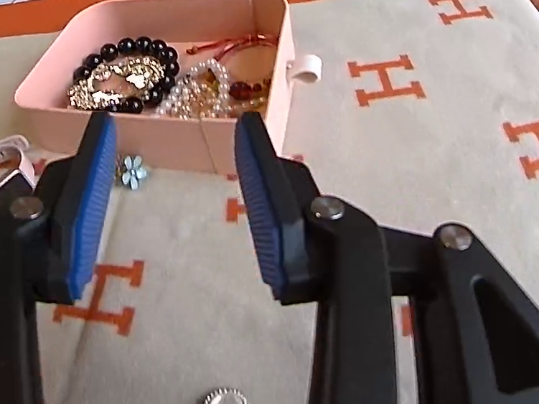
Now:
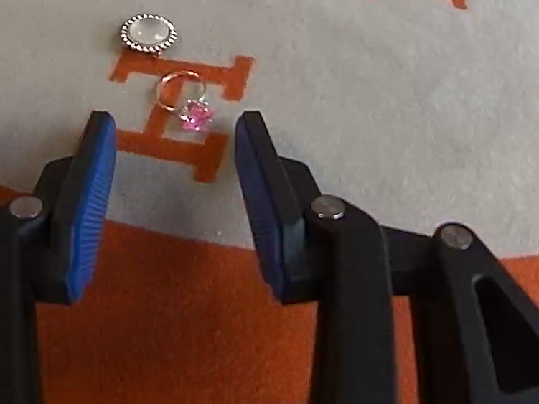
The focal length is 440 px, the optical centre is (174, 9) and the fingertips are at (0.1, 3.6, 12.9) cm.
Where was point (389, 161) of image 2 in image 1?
out of view
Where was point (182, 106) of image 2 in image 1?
out of view
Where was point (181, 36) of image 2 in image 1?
[253, 402]
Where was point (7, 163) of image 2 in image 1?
out of view
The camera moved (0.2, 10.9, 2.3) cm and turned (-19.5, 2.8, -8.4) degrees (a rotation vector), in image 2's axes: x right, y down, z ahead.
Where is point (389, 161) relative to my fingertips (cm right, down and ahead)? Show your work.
Same point in image 1: out of view, so can't triangulate
Depth ≈ 11.6 cm
Right of the camera ≈ 6.5 cm
Down from the camera ≈ 4.6 cm
Offset = (right, down, depth) - fingertips = (6.5, 4.6, 11.6) - (0.1, 3.6, 12.9) = (6.4, 1.0, -1.3) cm
Between the fingers? no
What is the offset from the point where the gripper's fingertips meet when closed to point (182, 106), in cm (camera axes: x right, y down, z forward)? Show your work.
Same point in image 1: out of view, so can't triangulate
Depth ≈ 13.8 cm
Right of the camera = (x - centre x) * depth / focal length = (182 - 174) * 13.8 / 440 = 0.3 cm
Down from the camera = (y - centre y) * depth / focal length = (106 - 9) * 13.8 / 440 = 3.0 cm
Offset = (right, down, depth) - fingertips = (0.3, 3.0, 13.8) - (0.1, 3.6, 12.9) = (0.2, -0.6, 0.9) cm
Between the fingers? maybe
